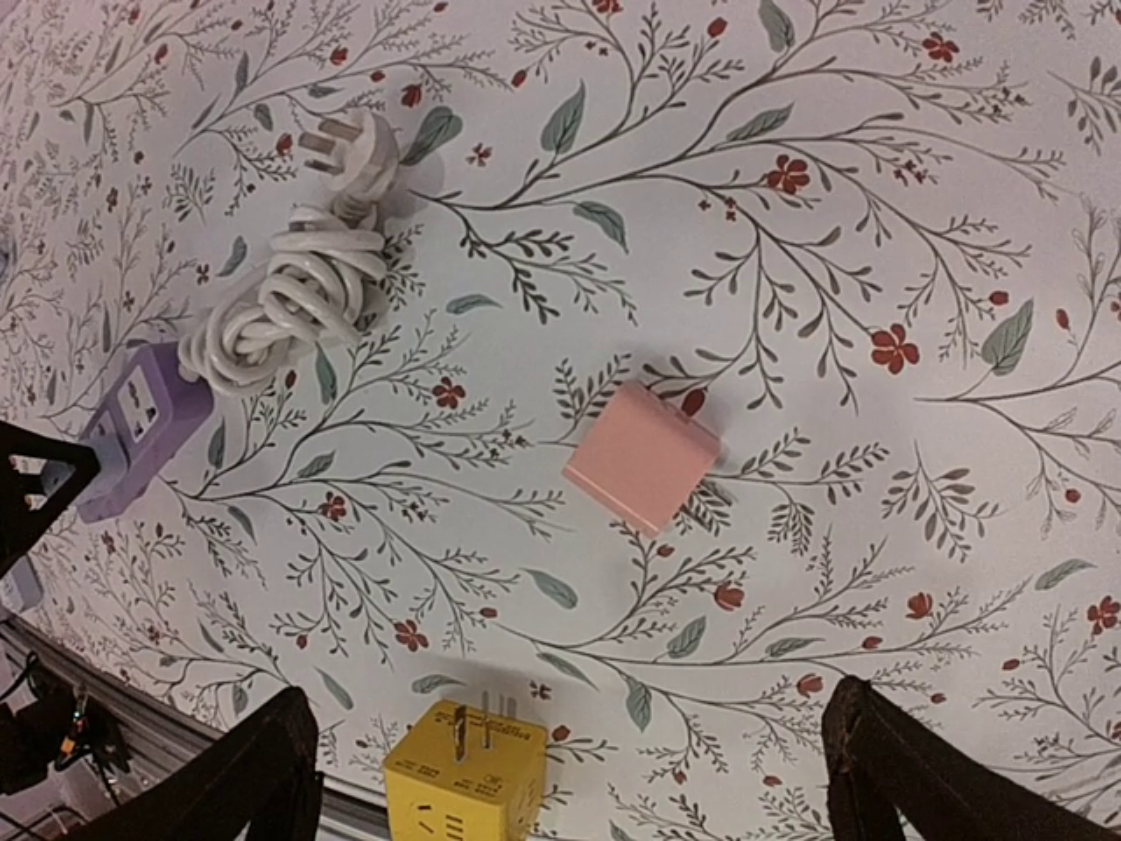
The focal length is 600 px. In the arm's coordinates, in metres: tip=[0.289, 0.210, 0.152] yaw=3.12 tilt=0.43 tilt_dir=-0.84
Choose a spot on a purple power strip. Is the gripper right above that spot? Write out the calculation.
Purple power strip: at (153, 410)
Where the gripper would land: (668, 527)
Gap right in the picture ≈ -0.269 m
Gap up in the picture ≈ 0.040 m
Picture right, in the arm's axes = (cos(yaw), sin(yaw)) = (cos(3.12), sin(3.12)) = (-1.000, 0.022)
Picture up, in the arm's axes = (-sin(yaw), cos(yaw)) = (-0.022, -1.000)
Move = gap right * picture right + gap up * picture up = -0.269 * (-1.000, 0.022) + 0.040 * (-0.022, -1.000) = (0.268, -0.046) m
Target = tip + move = (0.289, 0.210) + (0.268, -0.046) = (0.557, 0.164) m
Distance to move = sqrt(0.268^2 + (-0.046)^2) = 0.272 m
Lined up (within 0.02 m)? 0.272 >= 0.02, so no
